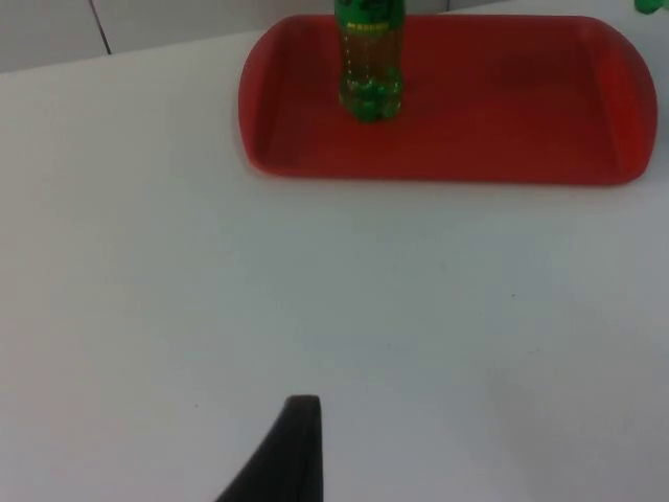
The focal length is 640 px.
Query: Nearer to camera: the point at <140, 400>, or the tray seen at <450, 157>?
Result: The point at <140, 400>
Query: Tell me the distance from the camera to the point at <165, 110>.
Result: 64.8 cm
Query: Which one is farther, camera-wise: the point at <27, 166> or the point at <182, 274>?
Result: The point at <27, 166>
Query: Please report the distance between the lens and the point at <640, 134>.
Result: 56.8 cm
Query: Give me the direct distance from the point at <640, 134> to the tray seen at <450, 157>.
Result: 16.5 cm
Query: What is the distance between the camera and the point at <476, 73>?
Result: 66.0 cm
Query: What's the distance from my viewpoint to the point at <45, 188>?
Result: 58.1 cm
